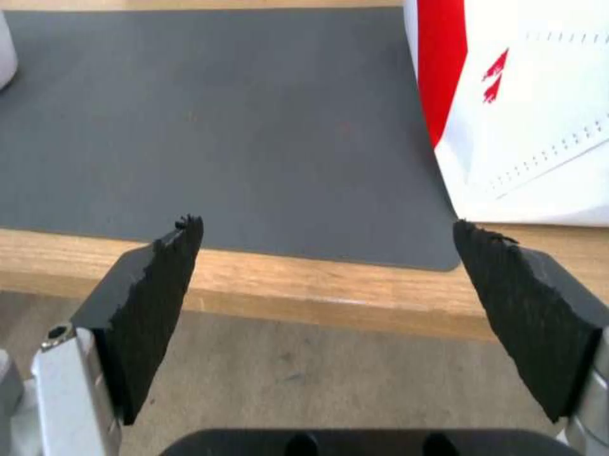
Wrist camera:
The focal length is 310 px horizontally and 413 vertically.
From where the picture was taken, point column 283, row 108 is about 30.2cm away.
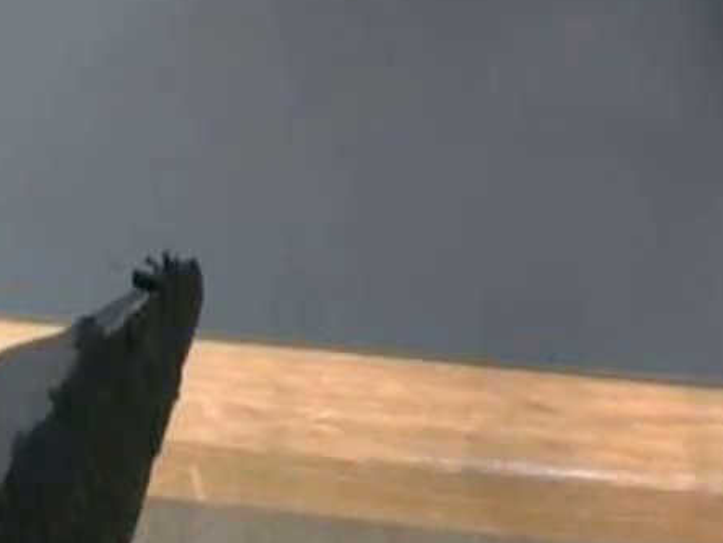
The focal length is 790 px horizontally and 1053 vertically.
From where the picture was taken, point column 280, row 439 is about 19.6cm away.
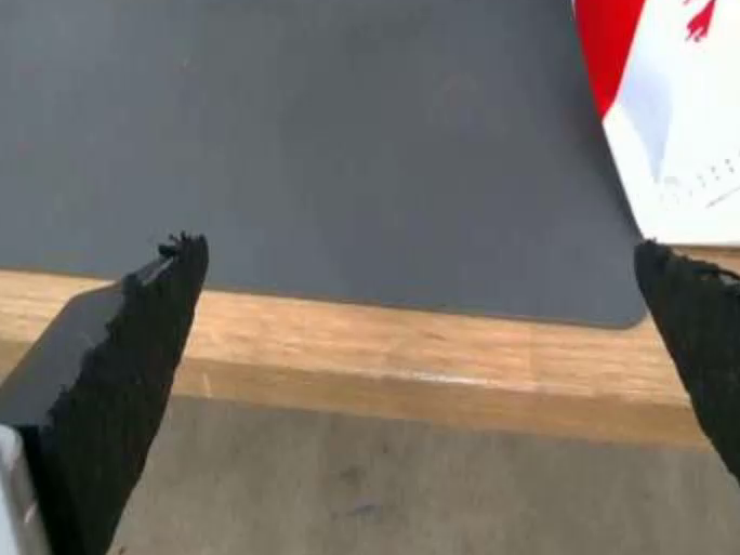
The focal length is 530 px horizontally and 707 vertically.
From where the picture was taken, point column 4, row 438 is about 7.0cm away.
